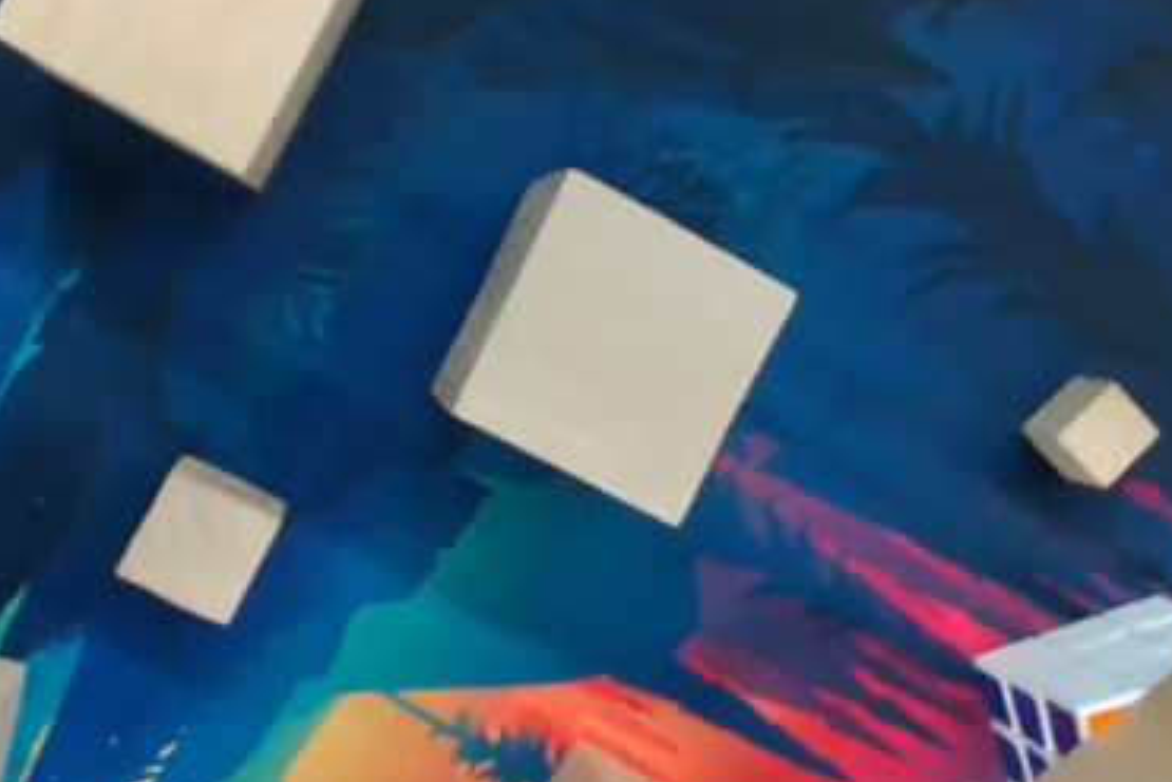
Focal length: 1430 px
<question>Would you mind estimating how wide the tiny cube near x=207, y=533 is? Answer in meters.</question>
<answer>0.03</answer>
